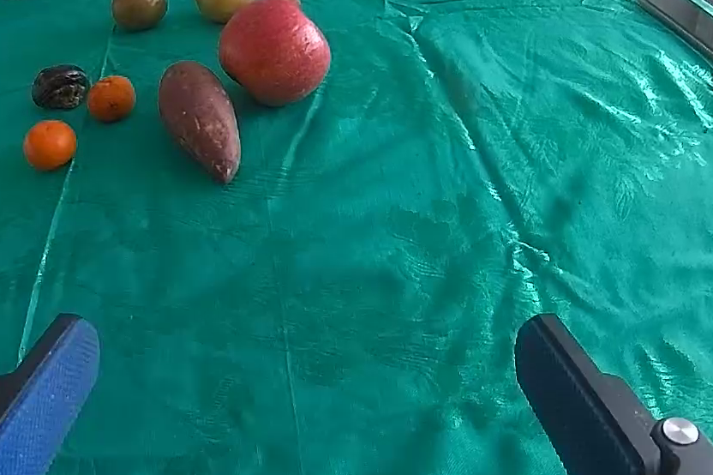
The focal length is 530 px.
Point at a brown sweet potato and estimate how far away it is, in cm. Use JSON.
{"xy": [200, 119], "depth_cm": 27.9}
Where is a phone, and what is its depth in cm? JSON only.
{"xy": [695, 19], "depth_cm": 38.9}
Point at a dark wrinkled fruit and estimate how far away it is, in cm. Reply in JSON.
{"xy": [58, 85], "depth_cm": 33.9}
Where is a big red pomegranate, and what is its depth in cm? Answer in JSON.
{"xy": [275, 49], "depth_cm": 29.4}
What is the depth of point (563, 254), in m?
0.22
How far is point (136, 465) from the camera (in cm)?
16.7
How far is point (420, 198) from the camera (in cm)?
26.0
